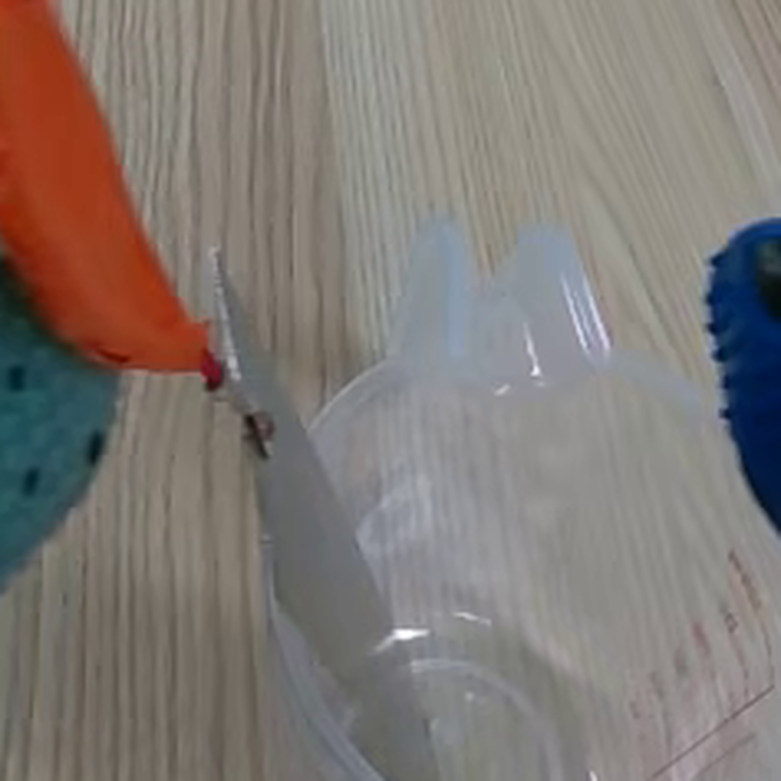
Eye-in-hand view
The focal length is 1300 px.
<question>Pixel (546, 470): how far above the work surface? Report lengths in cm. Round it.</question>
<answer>5</answer>
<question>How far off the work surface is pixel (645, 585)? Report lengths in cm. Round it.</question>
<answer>4</answer>
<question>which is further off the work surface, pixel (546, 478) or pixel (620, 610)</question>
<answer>pixel (546, 478)</answer>
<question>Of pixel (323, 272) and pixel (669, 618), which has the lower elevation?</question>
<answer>pixel (323, 272)</answer>
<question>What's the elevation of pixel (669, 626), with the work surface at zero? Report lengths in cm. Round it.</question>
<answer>4</answer>
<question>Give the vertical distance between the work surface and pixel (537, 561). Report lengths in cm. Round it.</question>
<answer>2</answer>
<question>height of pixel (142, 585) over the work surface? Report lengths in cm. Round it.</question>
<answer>0</answer>
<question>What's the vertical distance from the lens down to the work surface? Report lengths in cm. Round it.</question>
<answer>26</answer>
